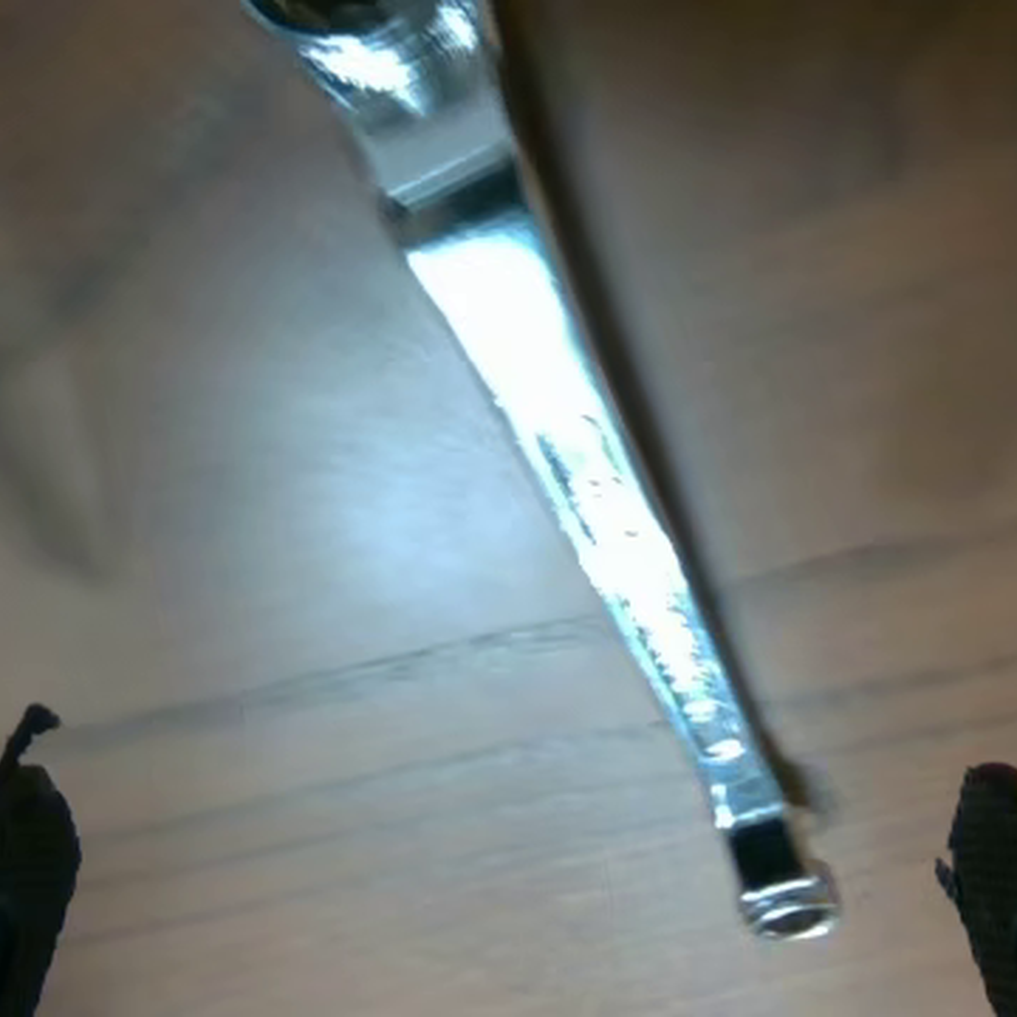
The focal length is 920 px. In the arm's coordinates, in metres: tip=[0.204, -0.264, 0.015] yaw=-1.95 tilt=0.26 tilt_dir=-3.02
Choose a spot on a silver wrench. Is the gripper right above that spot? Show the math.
Silver wrench: pixel (402, 55)
Spot straight below the gripper: (475, 642)
Gap right in the image ~ -0.006 m
Gap up in the image ~ 0.071 m
Image right, in the arm's axes = (cos(yaw), sin(yaw)) = (cos(-1.95), sin(-1.95)) = (-0.370, -0.929)
Image up, in the arm's axes = (-sin(yaw), cos(yaw)) = (0.929, -0.370)
Move = gap right * image right + gap up * image up = -0.006 * (-0.370, -0.929) + 0.071 * (0.929, -0.370) = (0.068, -0.021) m
Target = tip + move = (0.204, -0.264) + (0.068, -0.021) = (0.272, -0.285) m
Length of the move = sqrt(0.068**2 + (-0.021)**2) = 0.071 m
Lined up (within 0.02 m)? 0.071 >= 0.02, so no
